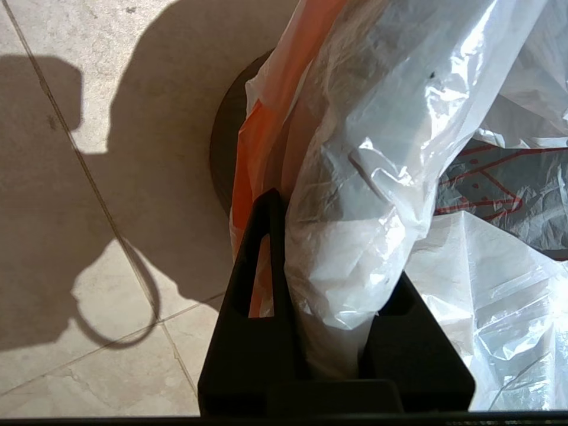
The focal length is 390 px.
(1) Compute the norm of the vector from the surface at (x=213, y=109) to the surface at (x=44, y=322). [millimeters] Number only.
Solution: 226
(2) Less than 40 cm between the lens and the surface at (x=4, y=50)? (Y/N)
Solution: Y
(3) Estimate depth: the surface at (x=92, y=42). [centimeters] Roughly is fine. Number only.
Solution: 27
